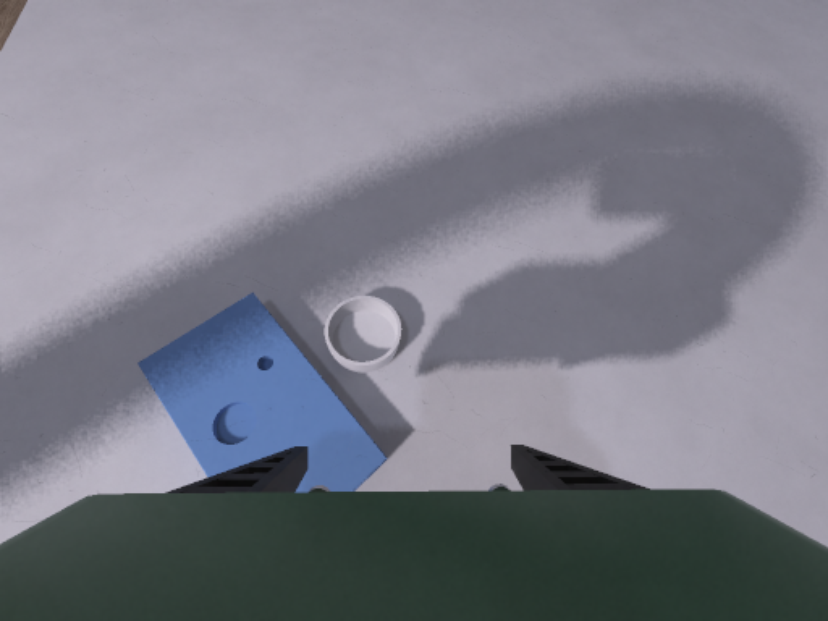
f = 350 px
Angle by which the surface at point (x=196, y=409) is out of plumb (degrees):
90 deg
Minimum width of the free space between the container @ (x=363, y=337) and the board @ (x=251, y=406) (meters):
0.011 m
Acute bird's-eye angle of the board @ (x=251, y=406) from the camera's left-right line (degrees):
47 deg
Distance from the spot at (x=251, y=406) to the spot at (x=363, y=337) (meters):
0.064 m
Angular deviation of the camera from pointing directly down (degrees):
27 deg
